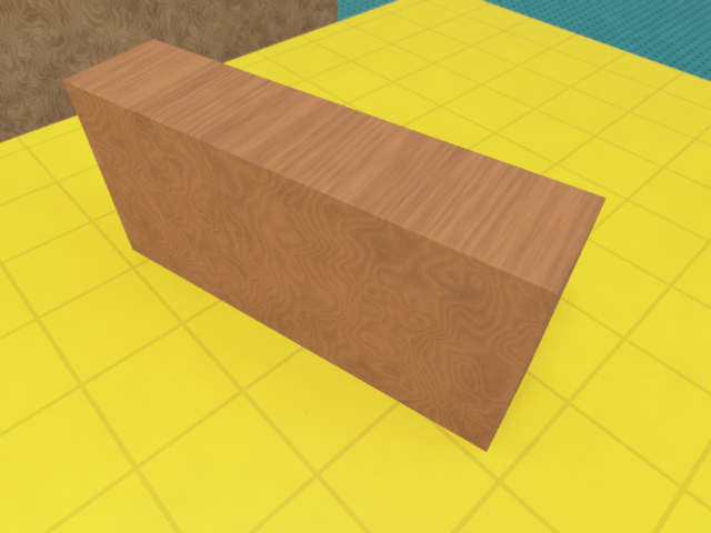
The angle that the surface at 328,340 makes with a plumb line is 0°.
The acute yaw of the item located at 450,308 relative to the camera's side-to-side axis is 33°.
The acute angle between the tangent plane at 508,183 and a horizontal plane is 0°.
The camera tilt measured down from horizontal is 46°.
